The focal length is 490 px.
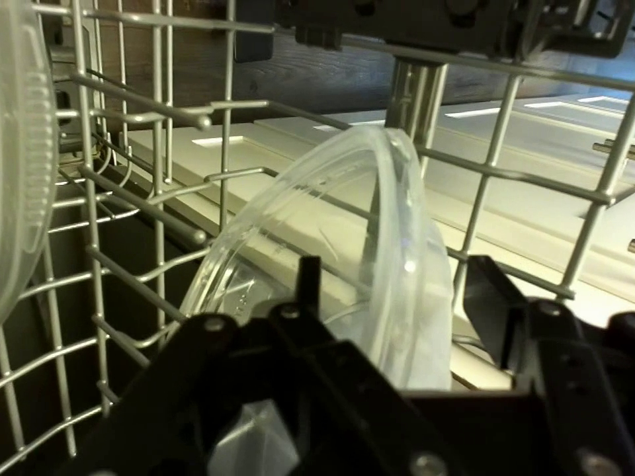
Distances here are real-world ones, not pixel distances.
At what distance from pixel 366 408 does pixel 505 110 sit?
0.155 metres

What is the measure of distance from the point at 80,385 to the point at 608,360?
11.21 inches

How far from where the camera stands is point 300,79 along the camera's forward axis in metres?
1.020

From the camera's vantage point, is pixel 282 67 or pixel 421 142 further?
pixel 282 67

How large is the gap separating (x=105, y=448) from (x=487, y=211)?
512 mm

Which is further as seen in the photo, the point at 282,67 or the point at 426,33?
the point at 282,67

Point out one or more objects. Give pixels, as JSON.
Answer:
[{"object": "wire rack", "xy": [604, 199]}]

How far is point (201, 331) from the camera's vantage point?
11.4 cm

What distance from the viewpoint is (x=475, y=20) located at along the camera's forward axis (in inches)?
7.82

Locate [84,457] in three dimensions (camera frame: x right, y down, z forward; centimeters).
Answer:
(-3.8, 3.6, 7.8)

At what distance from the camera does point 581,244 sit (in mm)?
196

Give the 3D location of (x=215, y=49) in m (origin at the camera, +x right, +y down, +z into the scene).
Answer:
(-0.161, -0.299, 0.767)

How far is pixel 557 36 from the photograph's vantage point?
0.178 m

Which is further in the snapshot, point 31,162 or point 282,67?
point 282,67

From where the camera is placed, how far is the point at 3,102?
0.408 feet

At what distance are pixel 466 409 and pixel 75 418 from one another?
9.92 inches

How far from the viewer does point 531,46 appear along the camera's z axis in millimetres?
183

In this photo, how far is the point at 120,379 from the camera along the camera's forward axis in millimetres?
302
